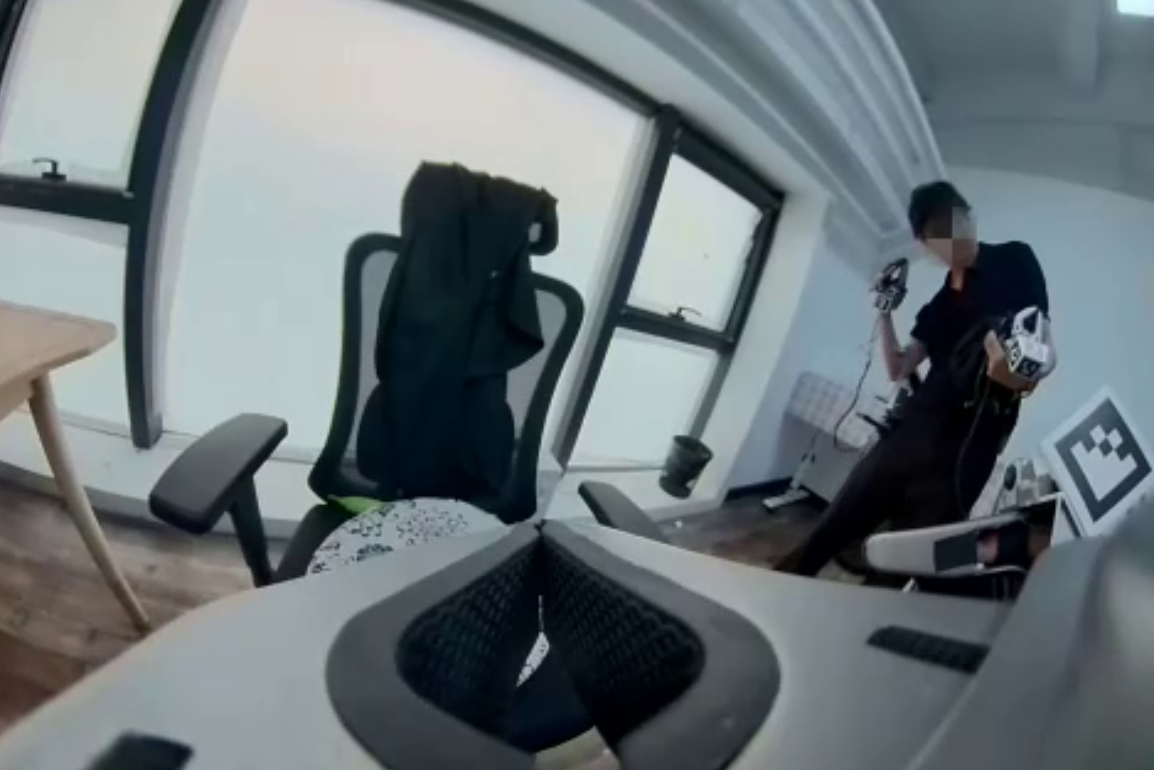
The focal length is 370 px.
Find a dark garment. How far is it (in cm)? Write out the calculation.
Pixel: (456, 321)
Edges: (380, 320), (537, 354)
Size in pixels = √((537 − 380)² + (354 − 320)²) = 161 px
Actual size ≈ 32.2 cm
Distance = focal length × actual size ÷ size in pixels = 370 × 32.2 ÷ 161 = 74.0 cm
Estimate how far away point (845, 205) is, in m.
1.60
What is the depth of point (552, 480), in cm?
125.9
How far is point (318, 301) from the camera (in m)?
1.14
